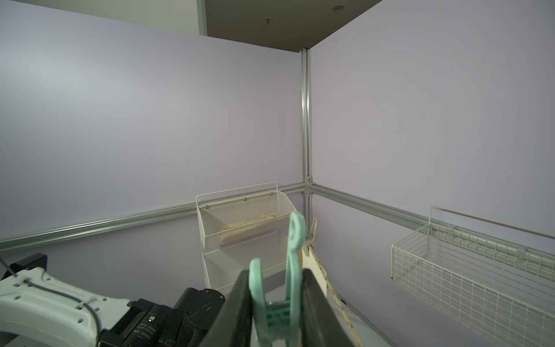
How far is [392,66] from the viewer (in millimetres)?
522

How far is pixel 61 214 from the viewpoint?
20.62 inches

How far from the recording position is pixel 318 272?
262 mm

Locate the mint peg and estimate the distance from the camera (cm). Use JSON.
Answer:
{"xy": [292, 249], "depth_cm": 9.4}

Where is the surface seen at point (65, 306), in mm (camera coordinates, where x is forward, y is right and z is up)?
(265, -285, -175)

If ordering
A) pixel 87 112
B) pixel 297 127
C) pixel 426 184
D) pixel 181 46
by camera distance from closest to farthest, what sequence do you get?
1. pixel 426 184
2. pixel 87 112
3. pixel 181 46
4. pixel 297 127

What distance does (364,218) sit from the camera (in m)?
0.658

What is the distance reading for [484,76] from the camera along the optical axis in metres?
0.375

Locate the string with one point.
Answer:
(339, 303)

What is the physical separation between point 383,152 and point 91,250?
88.9 centimetres

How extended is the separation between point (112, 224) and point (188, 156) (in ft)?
0.918

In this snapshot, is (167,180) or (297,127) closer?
(167,180)

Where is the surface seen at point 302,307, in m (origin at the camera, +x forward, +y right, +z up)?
(0.082, 0.012, -0.055)

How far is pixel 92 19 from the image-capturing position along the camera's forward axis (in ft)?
1.660

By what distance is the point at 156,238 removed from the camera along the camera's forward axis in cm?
63.2

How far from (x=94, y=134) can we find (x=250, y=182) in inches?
19.20

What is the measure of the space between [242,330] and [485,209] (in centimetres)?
55.0

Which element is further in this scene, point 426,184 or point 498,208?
point 426,184

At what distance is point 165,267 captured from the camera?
0.655 metres
